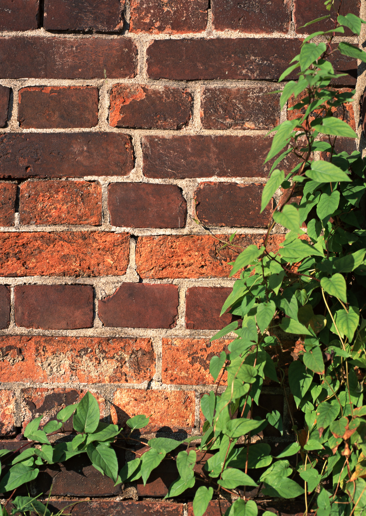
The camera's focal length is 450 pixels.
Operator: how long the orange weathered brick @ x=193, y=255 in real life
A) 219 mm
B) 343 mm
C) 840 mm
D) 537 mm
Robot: A)
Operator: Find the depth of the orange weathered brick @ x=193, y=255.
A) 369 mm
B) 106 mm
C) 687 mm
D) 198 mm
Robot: C)
